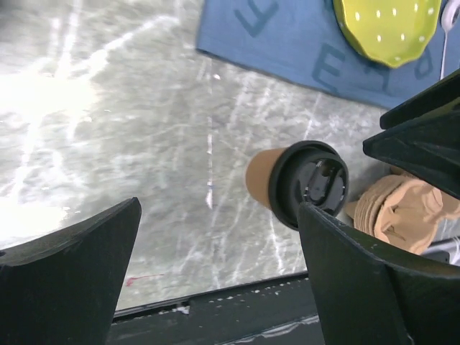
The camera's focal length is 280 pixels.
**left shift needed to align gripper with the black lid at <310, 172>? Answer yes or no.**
No.

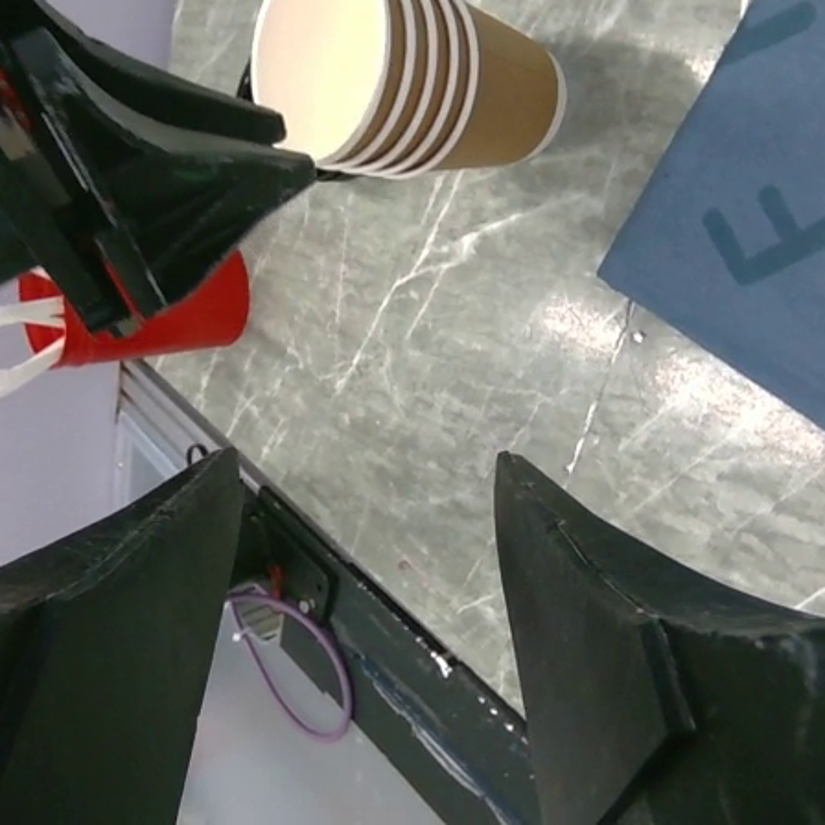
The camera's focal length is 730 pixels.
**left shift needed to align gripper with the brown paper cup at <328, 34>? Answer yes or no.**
Yes.

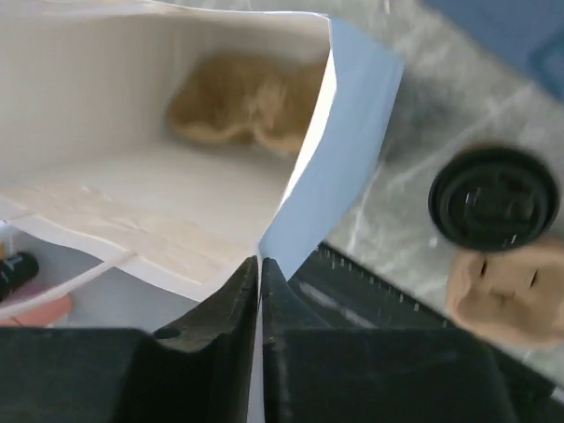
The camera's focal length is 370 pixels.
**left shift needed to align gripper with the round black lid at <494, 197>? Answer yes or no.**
No.

